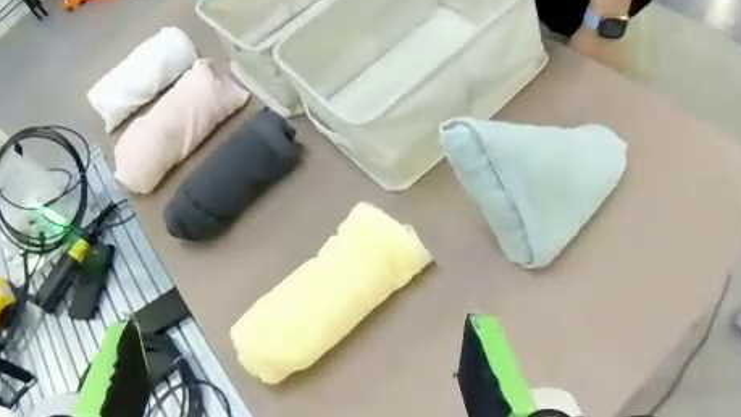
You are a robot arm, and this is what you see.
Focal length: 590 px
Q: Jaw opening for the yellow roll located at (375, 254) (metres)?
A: 0.085m.
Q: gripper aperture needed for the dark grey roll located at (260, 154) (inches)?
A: 3.2in.
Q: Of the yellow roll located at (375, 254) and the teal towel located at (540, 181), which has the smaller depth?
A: The teal towel.
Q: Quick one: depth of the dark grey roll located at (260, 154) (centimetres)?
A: 75.7cm.
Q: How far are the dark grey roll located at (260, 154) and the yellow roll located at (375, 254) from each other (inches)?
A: 9.2in.
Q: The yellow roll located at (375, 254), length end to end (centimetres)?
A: 22.0cm.
